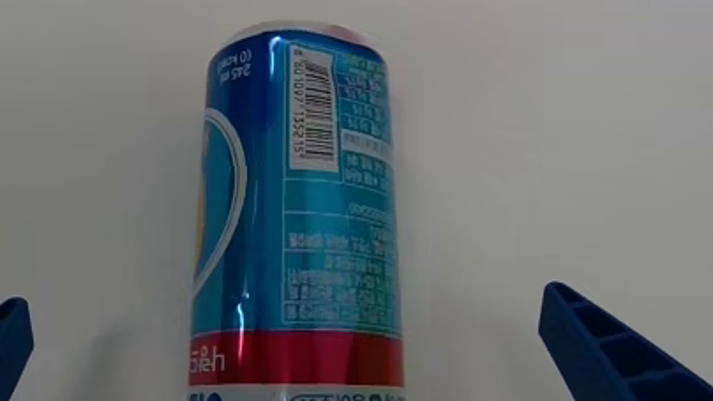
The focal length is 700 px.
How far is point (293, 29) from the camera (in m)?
0.180
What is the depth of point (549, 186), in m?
0.229
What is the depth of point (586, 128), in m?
0.240
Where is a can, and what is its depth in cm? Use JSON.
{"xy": [295, 322], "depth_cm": 15.2}
